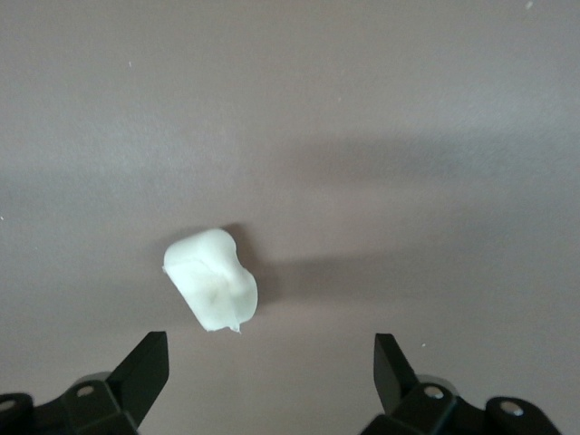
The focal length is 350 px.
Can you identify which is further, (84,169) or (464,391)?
(464,391)

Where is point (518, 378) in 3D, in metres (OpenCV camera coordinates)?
(0.176, 0.122, 0.270)

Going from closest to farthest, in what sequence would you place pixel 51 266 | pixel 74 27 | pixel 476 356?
pixel 74 27 < pixel 51 266 < pixel 476 356

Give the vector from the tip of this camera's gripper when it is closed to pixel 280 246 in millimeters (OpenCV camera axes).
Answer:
(2, -44, 82)

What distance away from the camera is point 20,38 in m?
0.22

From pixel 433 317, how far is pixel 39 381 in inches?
11.68

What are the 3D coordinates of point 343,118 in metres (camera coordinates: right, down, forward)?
(0.034, -0.068, 0.232)

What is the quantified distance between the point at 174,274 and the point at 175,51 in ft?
0.48

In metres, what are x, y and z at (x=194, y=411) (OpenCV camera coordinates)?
(-0.075, 0.146, 0.267)

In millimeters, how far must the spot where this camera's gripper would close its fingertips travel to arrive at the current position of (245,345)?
102

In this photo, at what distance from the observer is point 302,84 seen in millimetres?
228

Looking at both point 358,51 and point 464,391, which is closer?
point 358,51

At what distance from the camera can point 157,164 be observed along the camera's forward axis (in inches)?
9.22

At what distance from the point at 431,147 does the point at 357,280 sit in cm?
10.5

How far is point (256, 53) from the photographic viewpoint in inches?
8.81

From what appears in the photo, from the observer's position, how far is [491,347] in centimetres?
26.5

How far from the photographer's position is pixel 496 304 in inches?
10.20

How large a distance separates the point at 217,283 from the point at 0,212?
156mm

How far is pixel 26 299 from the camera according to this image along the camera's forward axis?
0.25m

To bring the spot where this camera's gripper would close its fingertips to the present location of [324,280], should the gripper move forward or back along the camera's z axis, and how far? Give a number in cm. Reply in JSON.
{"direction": "forward", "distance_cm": 8.7}

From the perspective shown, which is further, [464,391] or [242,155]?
[464,391]

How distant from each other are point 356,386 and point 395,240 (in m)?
0.12

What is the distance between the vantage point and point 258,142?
0.767 ft

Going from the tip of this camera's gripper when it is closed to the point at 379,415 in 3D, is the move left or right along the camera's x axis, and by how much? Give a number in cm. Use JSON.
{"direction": "right", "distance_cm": 3.2}

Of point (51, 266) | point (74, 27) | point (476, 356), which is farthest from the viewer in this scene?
point (476, 356)

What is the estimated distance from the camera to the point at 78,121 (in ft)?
0.75

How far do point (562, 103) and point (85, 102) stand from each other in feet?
1.04
